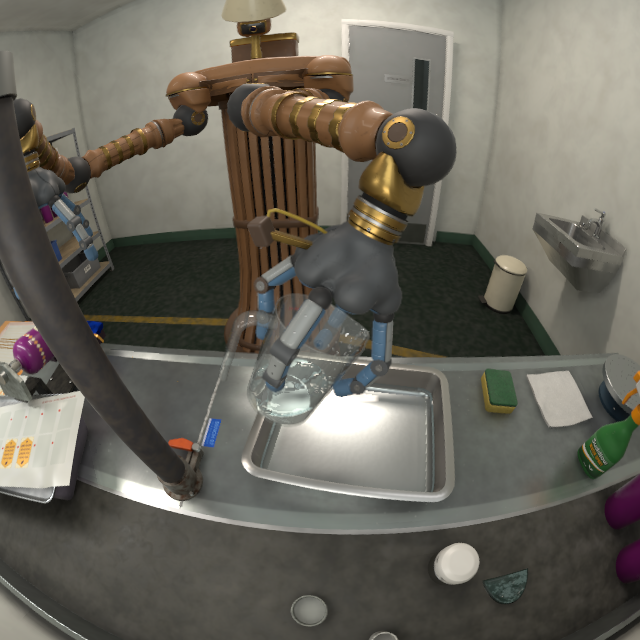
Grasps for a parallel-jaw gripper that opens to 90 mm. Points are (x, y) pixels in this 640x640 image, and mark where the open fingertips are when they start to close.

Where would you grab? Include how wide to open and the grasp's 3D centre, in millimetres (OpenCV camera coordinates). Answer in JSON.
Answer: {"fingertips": [[479, 396], [515, 412]], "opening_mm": 88, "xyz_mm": [365, 174, 546]}

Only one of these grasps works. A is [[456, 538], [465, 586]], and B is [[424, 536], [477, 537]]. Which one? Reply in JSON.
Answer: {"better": "A", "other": "slips"}

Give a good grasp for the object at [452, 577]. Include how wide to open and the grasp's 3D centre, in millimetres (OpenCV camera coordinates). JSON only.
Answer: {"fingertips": [[446, 540], [458, 590]], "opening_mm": 82, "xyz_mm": [186, 344, 309]}

